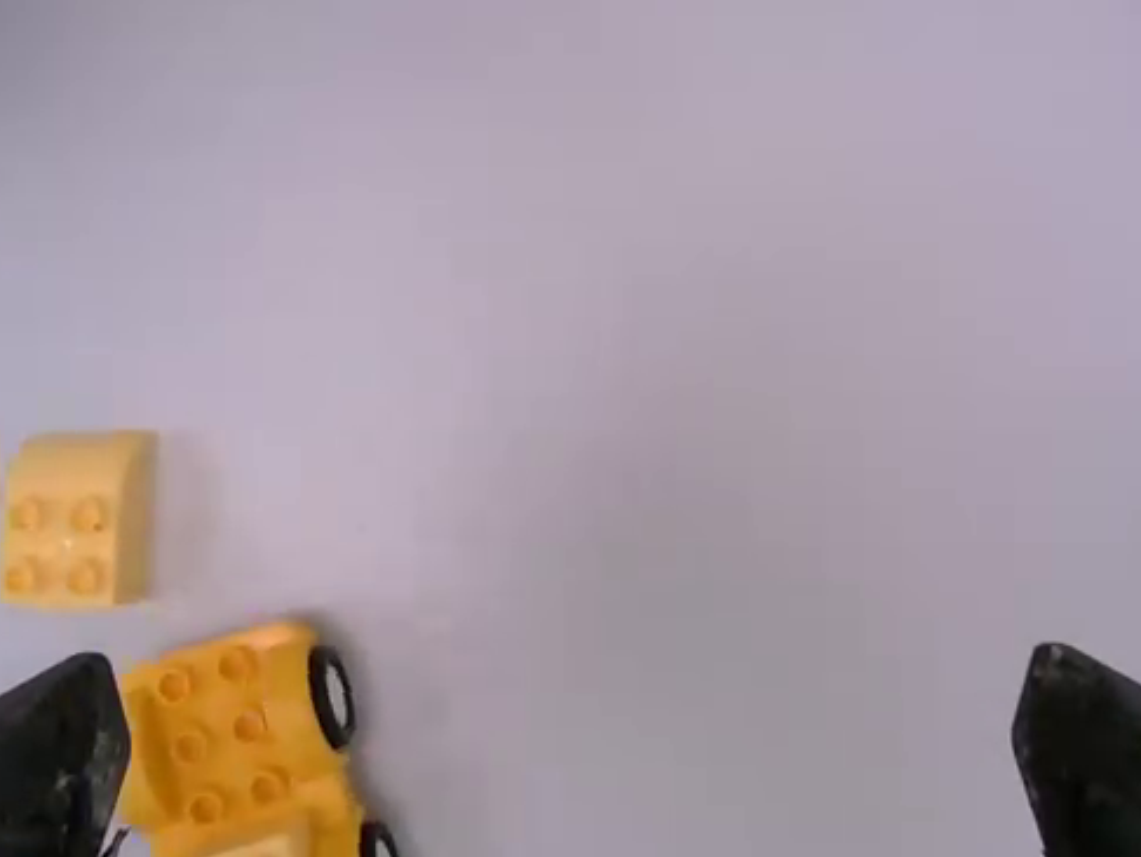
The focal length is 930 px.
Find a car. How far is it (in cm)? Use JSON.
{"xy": [238, 743], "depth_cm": 23.7}
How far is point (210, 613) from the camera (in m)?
0.263
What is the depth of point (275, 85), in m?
0.282
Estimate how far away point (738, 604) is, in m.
0.264
